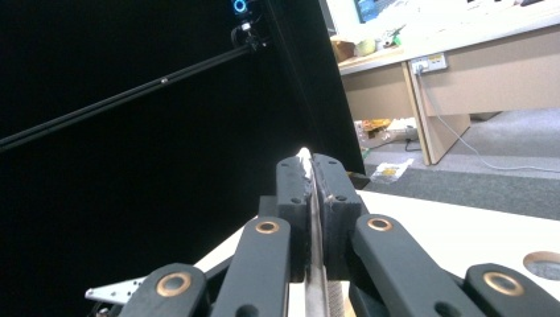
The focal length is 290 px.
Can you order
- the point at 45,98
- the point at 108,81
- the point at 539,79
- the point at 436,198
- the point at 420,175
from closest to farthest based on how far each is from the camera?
the point at 45,98
the point at 108,81
the point at 539,79
the point at 436,198
the point at 420,175

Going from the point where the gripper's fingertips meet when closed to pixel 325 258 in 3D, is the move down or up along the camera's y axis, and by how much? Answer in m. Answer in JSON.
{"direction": "down", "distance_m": 0.020}

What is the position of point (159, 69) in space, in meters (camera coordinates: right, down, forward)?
(-0.532, -0.403, 1.268)

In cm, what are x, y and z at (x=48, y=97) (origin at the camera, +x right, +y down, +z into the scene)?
(-84.4, -23.0, 104.0)

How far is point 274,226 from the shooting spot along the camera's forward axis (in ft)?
0.233

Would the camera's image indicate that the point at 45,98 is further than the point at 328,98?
No

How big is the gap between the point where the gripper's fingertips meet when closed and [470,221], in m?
0.462

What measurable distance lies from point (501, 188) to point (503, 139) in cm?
53.7

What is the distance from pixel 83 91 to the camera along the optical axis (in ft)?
3.622

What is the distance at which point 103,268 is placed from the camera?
1.155 m

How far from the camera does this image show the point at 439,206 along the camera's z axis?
514mm

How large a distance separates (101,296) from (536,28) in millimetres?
1671

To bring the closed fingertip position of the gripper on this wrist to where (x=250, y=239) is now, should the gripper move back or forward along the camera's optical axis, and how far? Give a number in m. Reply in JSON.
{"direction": "back", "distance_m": 0.046}

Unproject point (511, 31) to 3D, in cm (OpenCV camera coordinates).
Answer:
(99.6, -55.2, 121.7)

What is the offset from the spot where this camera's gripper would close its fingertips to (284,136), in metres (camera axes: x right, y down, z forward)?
(0.024, -0.144, 1.569)

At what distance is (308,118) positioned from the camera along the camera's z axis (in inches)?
65.55

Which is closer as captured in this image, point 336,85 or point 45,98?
point 45,98

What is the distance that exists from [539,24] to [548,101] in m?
0.336

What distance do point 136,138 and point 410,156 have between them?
1710 mm

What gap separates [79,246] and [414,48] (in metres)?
1.823

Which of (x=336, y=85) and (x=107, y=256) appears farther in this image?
(x=336, y=85)

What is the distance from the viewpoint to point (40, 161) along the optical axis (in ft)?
3.375

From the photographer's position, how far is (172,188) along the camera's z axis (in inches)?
51.66

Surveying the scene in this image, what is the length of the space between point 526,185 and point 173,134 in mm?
1672

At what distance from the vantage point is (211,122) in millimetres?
1420

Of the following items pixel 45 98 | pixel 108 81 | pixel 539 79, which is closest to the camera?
pixel 45 98

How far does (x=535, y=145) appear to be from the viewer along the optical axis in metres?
1.587
